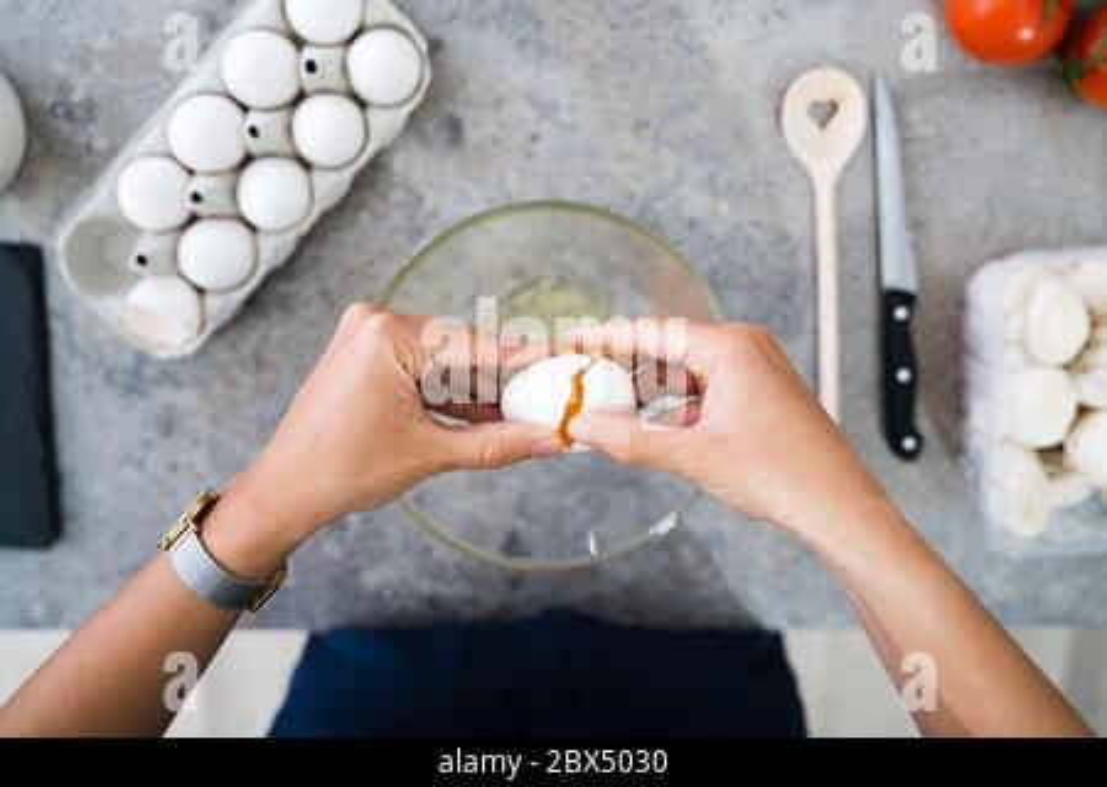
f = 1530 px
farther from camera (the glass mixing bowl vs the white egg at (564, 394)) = the glass mixing bowl
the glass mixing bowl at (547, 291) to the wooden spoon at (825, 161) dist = 7 inches
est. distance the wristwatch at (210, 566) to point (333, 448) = 3 inches
